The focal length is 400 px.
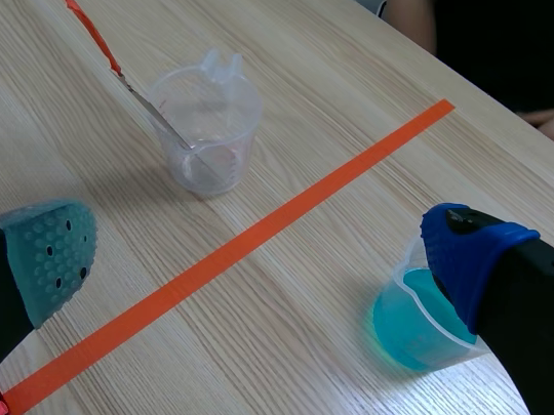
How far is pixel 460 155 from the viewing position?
457 millimetres

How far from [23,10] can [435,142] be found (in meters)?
0.523

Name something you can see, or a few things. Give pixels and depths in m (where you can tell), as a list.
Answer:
- clear cup (209, 124)
- blue-liquid cup (408, 323): 0.270 m

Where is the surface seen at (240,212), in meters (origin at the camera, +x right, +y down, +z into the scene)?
(-0.034, 0.005, 0.380)

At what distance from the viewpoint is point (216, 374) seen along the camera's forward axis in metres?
0.300

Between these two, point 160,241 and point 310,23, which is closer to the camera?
point 160,241

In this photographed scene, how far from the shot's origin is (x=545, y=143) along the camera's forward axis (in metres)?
0.486

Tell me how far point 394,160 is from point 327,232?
0.127 metres

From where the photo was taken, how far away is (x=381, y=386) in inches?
12.11

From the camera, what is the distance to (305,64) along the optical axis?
0.511m

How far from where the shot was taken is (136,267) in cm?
33.9

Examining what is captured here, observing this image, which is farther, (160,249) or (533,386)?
(160,249)

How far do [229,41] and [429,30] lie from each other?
0.355 meters

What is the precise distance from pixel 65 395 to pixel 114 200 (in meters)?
0.163

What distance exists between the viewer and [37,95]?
1.402ft

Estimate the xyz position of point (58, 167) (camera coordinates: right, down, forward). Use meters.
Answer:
(-0.204, -0.038, 0.383)

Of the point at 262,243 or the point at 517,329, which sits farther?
the point at 262,243

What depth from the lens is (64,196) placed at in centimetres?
36.6
